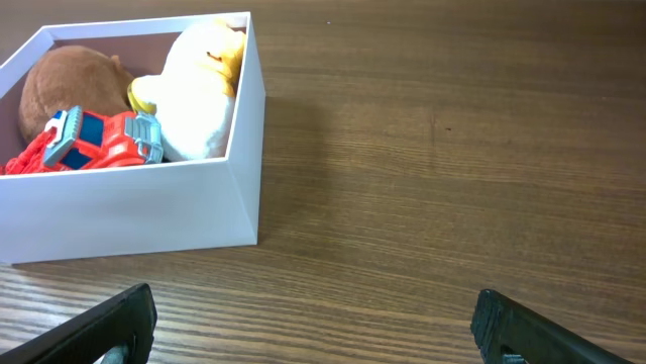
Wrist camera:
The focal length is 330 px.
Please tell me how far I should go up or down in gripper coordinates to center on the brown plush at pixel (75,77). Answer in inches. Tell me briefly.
It's 1.5 in up in the gripper's frame.

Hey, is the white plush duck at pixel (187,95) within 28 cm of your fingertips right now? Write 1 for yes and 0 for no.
1

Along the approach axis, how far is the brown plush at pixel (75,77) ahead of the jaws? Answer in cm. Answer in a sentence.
The brown plush at pixel (75,77) lies ahead of the gripper tips, along the gripper axis, by 19.3 cm.

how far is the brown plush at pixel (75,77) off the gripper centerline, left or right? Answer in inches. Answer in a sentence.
Centering the tool tip on the brown plush at pixel (75,77) calls for a sideways translation of 7.7 in left.

